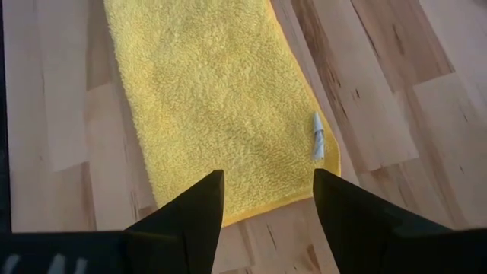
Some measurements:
[INFO] end effector advance needed to reach the small white tag: 71 mm
[INFO] lateral gap from the jaws to the small white tag: 41 mm to the right
